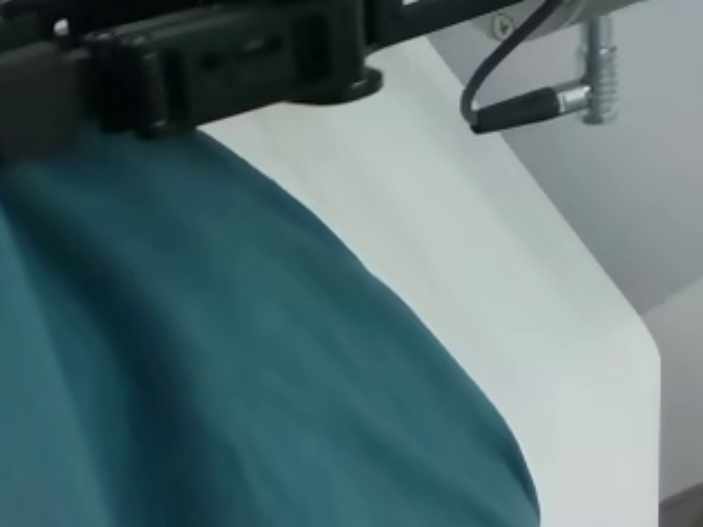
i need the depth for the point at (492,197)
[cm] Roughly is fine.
66 centimetres
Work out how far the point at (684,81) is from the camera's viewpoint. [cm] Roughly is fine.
77 centimetres
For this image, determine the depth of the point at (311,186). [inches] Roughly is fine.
19 inches
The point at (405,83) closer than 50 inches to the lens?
Yes
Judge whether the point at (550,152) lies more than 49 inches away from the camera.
No
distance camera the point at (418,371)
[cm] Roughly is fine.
33 centimetres
